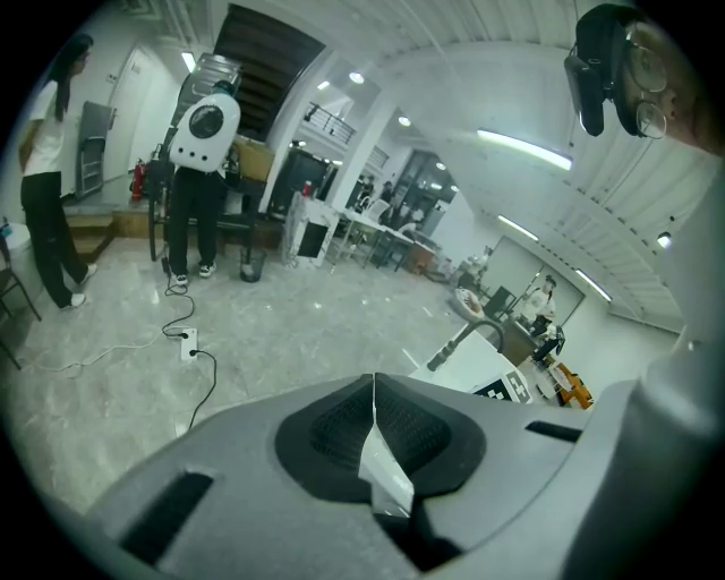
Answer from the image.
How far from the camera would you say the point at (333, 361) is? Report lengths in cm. About 116.7 cm from the camera.
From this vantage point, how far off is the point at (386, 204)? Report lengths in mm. It's 3093 mm away.
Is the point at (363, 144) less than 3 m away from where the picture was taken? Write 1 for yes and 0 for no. 1
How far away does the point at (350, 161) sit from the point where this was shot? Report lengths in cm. 193.9 cm.
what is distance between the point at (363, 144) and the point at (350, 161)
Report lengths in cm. Around 28.2 cm.
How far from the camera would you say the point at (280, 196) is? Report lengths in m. Somewhere near 1.992 m.
